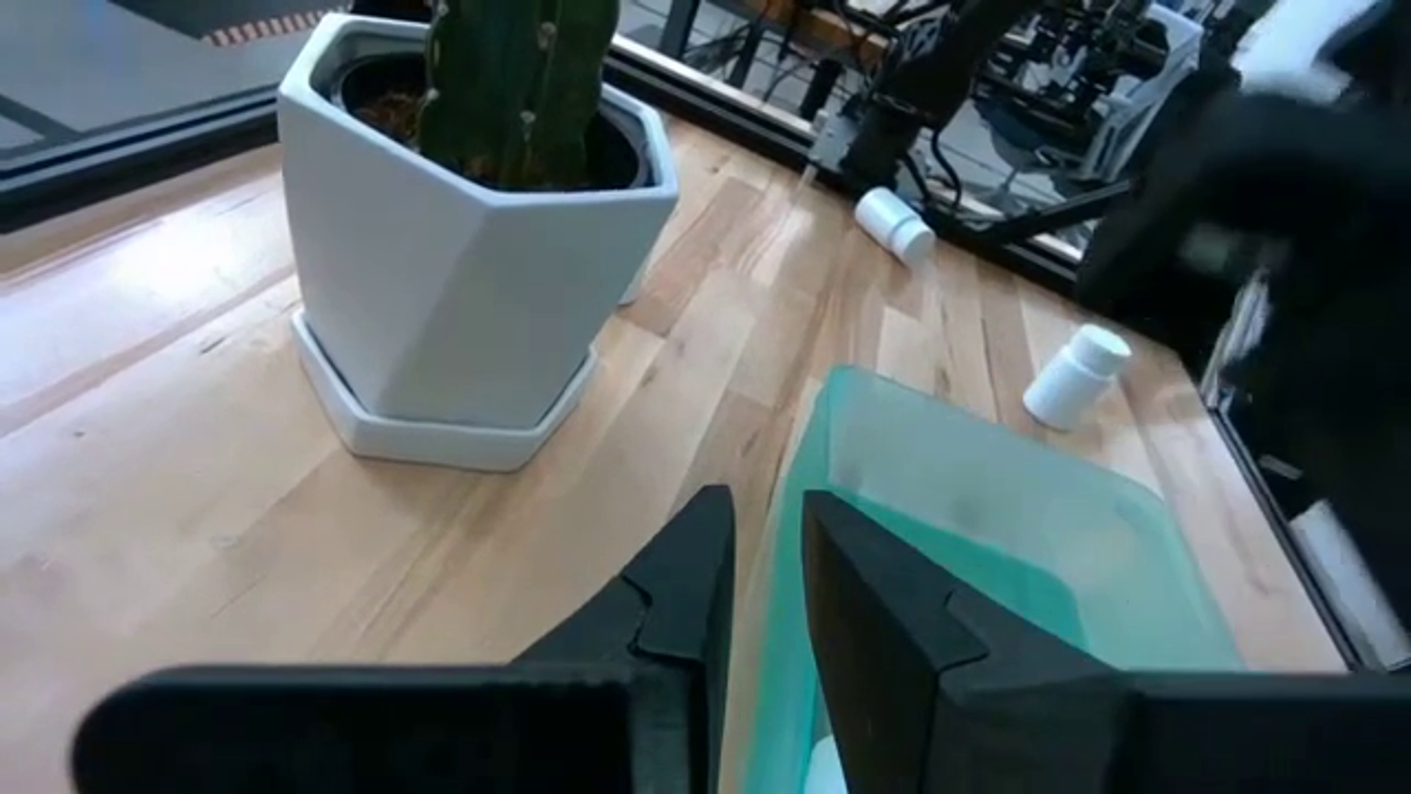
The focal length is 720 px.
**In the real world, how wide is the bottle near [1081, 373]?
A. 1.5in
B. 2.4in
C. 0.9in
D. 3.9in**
A

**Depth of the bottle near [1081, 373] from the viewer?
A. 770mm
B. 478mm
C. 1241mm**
B

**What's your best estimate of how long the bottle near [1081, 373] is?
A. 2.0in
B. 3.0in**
B

